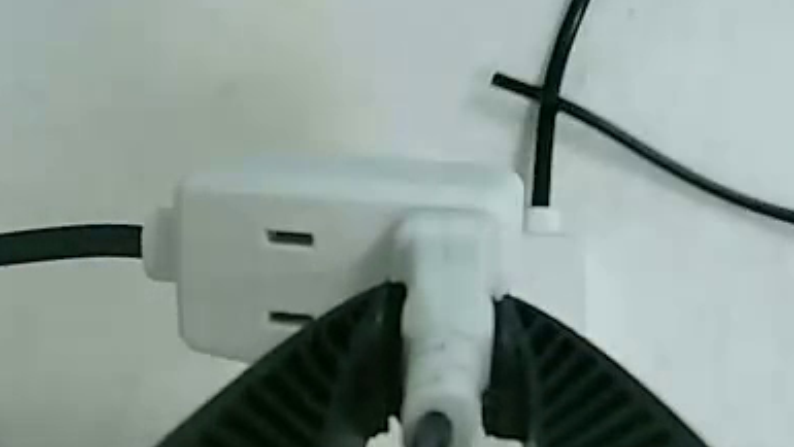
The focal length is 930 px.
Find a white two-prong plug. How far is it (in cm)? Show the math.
Location: (444, 332)
Edge pixels: (403, 339), (493, 339)
Span in pixels = 493 - 403 = 90 px
Physical span ≈ 1.2 cm
Distance from the camera = focal length * physical span / span in pixels = 930 * 1.2 / 90 = 12.4 cm
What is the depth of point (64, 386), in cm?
25.8
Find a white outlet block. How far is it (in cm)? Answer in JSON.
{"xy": [291, 252], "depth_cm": 15.9}
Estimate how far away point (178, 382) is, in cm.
25.7
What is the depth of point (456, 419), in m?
0.12
